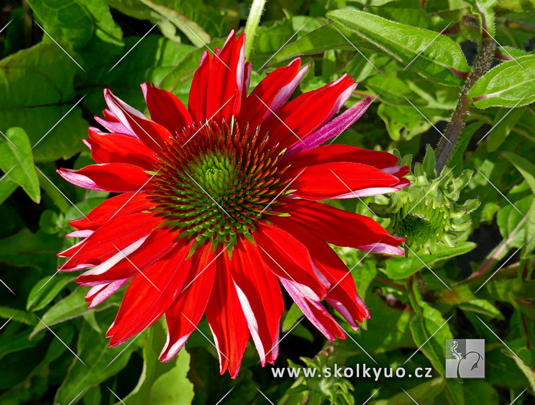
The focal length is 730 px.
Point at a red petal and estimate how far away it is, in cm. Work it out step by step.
Pixel: (258, 298)
Opposite edges: (244, 238), (274, 361)
Span in the image = √((274 - 244)² + (361 - 238)²) = 127 px
Physical span ≈ 3.8 cm
Depth = focal length · physical span / span in the image = 730 · 3.8 / 127 = 21.8 cm
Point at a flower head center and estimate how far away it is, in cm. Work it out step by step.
Pixel: (216, 183)
Opposite edges: (153, 200), (278, 164)
Span in the image = √((278 - 153)² + (200 - 164)²) = 130 px
Physical span ≈ 4.1 cm
Depth = focal length · physical span / span in the image = 730 · 4.1 / 130 = 23.0 cm
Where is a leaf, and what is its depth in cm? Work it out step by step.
Pixel: (409, 45)
Opposite edges: (330, 11), (467, 72)
Span in the image = √((467 - 330)² + (72 - 11)²) = 150 px
Physical span ≈ 4.6 cm
Depth = focal length · physical span / span in the image = 730 · 4.6 / 150 = 22.4 cm
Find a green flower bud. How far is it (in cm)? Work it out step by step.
Pixel: (428, 206)
Opposite edges: (409, 246), (447, 168)
Span in the image = √((447 - 409)² + (246 - 168)²) = 87 px
Physical span ≈ 2.7 cm
Depth = focal length · physical span / span in the image = 730 · 2.7 / 87 = 22.7 cm
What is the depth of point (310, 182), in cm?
22.4
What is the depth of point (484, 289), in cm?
27.7
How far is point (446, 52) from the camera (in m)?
0.231
